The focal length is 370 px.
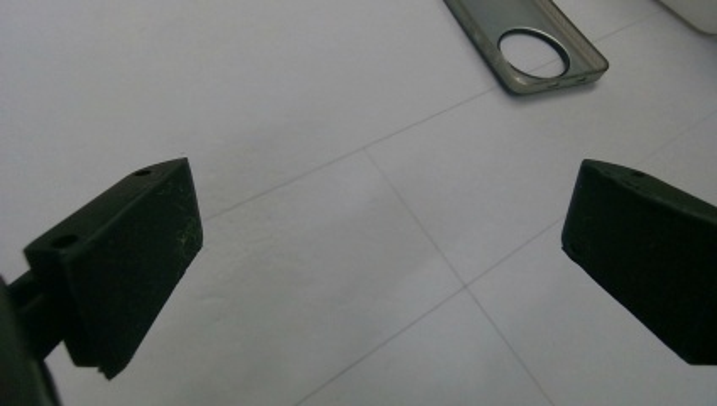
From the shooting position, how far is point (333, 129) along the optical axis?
21.4 centimetres

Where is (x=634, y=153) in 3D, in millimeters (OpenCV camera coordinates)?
(178, -32, 235)

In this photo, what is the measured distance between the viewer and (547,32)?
0.915ft

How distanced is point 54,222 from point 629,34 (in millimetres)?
405

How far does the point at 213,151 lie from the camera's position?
0.20 metres

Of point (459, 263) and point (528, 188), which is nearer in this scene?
point (459, 263)

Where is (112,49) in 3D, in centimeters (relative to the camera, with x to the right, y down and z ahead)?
(-14.8, -9.2, 21.9)

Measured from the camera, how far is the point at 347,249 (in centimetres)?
18.2

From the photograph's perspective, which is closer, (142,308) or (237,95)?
(142,308)

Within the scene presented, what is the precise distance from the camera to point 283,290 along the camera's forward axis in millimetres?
169

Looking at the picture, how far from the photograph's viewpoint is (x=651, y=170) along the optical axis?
230 mm

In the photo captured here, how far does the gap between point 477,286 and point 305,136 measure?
0.12 meters

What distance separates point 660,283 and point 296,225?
5.74 inches

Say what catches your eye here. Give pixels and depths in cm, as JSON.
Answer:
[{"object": "phone case", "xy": [528, 46], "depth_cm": 27.0}]

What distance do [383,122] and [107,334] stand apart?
18.4cm

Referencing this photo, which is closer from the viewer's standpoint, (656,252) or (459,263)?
(656,252)

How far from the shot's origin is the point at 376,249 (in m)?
0.18

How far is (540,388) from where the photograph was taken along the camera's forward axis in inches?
6.47
